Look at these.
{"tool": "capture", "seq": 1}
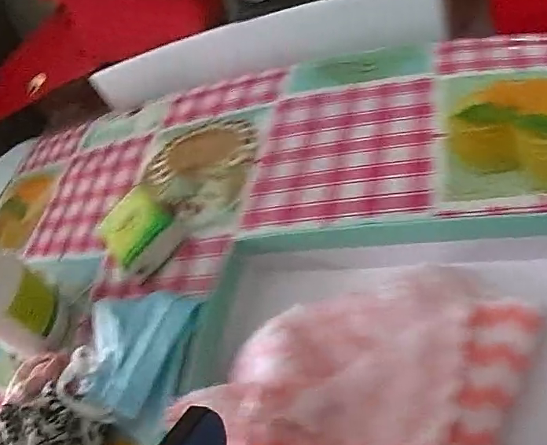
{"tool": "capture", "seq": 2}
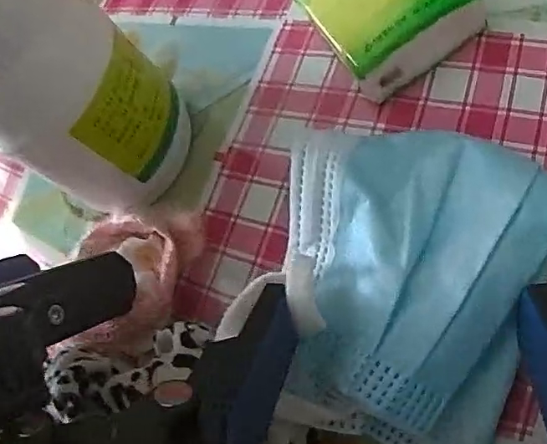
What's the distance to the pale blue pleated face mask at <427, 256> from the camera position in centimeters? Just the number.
11.5
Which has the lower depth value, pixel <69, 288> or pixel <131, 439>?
pixel <131, 439>
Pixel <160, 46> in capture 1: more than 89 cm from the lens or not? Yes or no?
no
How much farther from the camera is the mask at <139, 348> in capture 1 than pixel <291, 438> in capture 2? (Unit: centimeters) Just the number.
13.1
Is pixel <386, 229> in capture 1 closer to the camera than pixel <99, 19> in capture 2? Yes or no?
no
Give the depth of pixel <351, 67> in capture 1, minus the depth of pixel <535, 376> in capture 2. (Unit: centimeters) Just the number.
26.5
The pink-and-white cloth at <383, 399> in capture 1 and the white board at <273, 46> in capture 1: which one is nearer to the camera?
pink-and-white cloth
